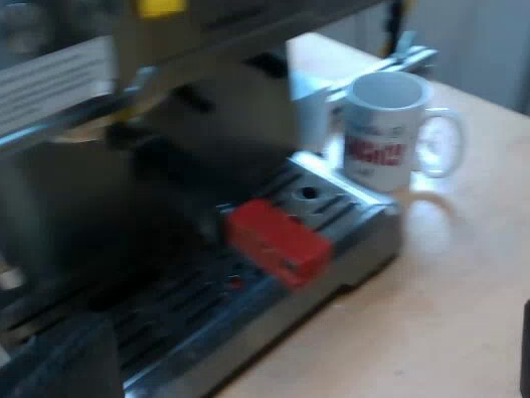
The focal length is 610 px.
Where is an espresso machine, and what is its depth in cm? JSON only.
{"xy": [139, 127], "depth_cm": 31.7}
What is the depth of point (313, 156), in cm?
56.0
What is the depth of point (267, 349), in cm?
45.0
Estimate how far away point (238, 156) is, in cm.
50.6
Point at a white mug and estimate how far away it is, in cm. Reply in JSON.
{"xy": [387, 112], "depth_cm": 55.0}
